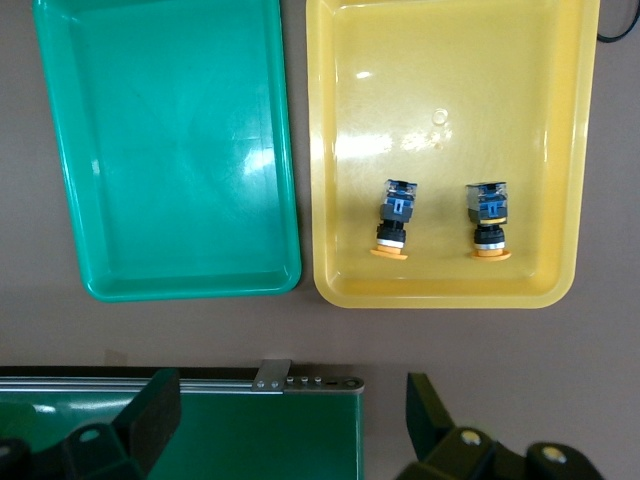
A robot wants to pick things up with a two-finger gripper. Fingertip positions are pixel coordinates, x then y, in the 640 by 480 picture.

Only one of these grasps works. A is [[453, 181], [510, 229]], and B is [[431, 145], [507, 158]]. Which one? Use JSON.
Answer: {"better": "A", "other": "misses"}

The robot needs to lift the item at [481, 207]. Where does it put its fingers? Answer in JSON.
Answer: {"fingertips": [[446, 195], [519, 211]]}

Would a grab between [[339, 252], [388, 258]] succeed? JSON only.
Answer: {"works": false, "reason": "finger_hits_object"}

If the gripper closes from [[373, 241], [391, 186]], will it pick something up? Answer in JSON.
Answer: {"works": false, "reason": "too_narrow"}

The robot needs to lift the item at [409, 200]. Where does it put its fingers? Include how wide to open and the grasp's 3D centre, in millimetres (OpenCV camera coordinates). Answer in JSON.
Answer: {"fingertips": [[367, 212], [417, 220]], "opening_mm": 53, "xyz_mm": [74, -27, 410]}

